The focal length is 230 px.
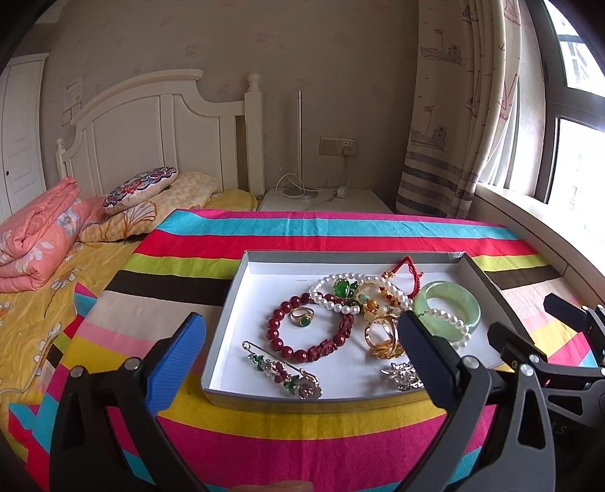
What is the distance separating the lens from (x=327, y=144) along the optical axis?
99.4cm

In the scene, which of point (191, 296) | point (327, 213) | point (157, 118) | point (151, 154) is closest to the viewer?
point (191, 296)

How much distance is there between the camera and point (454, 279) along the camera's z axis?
0.852 ft

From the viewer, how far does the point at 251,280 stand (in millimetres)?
256

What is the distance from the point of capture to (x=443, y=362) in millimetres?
64

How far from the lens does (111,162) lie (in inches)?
36.72

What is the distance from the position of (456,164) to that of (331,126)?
57.1 centimetres

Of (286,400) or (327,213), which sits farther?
(327,213)

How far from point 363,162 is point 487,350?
1.02 metres

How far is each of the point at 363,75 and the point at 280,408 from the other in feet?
3.81

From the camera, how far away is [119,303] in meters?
0.21

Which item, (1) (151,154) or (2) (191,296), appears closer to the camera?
(2) (191,296)

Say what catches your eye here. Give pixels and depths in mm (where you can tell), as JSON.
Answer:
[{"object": "red cord", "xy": [407, 265]}, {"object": "long brooch", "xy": [280, 369], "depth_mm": 154}, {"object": "green pendant", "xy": [345, 288], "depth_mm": 235}, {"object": "gold cuff", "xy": [382, 337], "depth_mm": 191}, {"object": "tray", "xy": [242, 288], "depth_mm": 233}, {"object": "red bead bracelet", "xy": [303, 326]}]

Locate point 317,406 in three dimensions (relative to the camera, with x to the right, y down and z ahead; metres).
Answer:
(0.010, 0.099, 0.123)

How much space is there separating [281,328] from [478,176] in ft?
2.17

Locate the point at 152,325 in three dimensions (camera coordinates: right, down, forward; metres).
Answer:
(-0.153, 0.079, 0.196)

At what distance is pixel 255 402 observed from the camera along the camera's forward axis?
4.75 inches

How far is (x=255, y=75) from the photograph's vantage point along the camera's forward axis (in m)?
0.79
